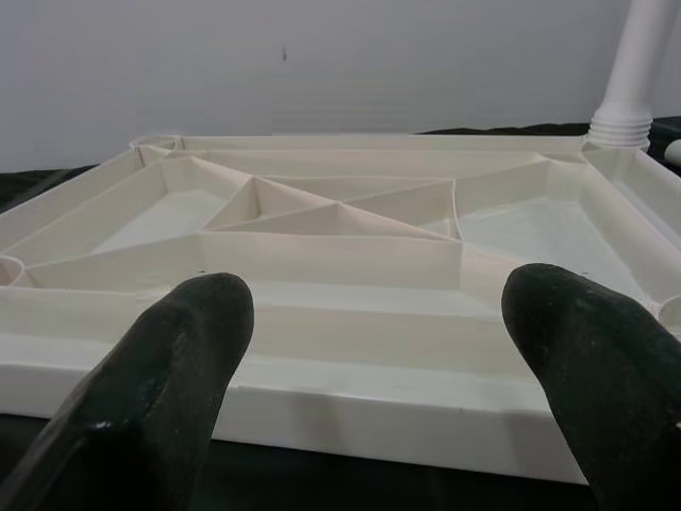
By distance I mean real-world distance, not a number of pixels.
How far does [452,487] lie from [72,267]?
0.239m

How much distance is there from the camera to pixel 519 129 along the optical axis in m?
0.564

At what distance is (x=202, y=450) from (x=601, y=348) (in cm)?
7.0

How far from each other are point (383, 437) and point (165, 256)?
18.0cm

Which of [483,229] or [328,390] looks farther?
[483,229]

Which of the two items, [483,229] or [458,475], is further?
[483,229]

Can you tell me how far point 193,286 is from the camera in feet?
0.285

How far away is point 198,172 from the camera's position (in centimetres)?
41.1

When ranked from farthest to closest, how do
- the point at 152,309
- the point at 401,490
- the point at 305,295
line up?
the point at 305,295 > the point at 401,490 > the point at 152,309

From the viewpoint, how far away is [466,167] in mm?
389

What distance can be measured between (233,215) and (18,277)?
0.449 ft

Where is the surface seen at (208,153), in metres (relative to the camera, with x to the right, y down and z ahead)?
(-0.137, -0.100, 0.427)

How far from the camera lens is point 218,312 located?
85 millimetres

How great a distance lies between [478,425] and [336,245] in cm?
14.2

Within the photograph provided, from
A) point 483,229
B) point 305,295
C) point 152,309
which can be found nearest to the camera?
point 152,309

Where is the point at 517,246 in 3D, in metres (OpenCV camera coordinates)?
(0.121, -0.005, 0.301)

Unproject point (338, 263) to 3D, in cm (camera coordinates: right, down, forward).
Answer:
(-0.4, 0.6, 26.8)

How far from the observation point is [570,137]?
0.413 metres

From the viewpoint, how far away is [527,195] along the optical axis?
0.367 m

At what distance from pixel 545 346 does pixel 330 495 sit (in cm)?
10.7

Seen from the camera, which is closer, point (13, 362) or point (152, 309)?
point (152, 309)

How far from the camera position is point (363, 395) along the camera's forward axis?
6.27 inches

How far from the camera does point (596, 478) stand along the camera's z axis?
0.234ft
